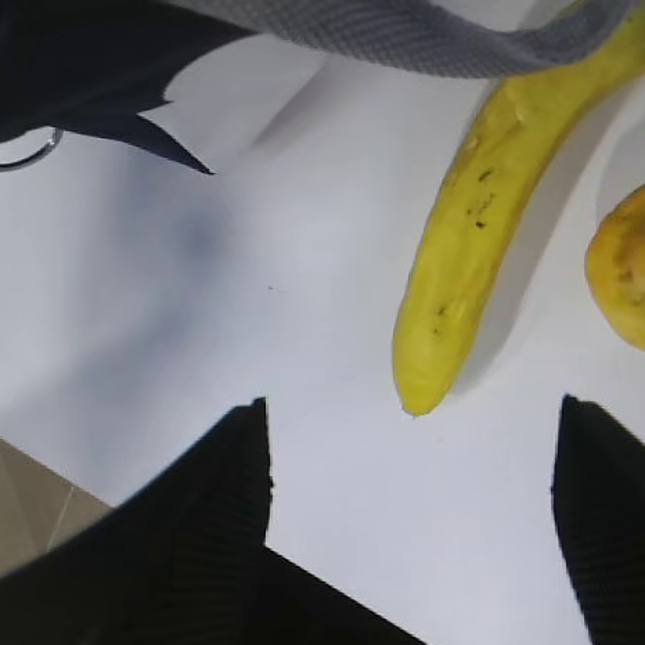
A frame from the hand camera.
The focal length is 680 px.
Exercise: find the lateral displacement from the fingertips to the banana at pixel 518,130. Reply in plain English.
Estimate: 1.6 in to the right.
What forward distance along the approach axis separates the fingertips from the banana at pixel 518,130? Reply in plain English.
That'd be 5.2 in.
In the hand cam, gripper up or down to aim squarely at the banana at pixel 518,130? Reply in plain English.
The gripper should go up.
